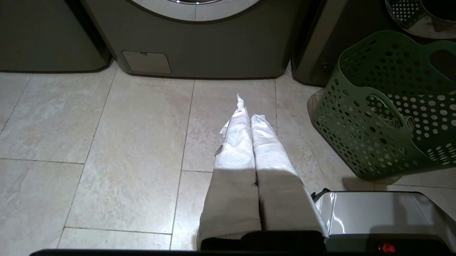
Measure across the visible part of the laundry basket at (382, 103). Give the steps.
True size ~ 43.5 cm
Edges: (382, 31), (382, 178)
Size in the image = 178 - 31 = 147 px
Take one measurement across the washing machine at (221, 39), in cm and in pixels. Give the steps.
True size ~ 63.6 cm
Edges: (104, 39), (296, 39)
Size in the image = 296 - 104 = 192 px
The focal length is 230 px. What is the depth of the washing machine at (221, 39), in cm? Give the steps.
Depth = focal length * true size / size in the image = 230 * 63.6 / 192 = 76.2 cm
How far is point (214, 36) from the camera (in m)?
0.742
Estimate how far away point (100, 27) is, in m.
0.719
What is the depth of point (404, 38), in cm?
66.5
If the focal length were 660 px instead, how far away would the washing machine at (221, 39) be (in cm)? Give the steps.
Depth = focal length * true size / size in the image = 660 * 63.6 / 192 = 218.6 cm
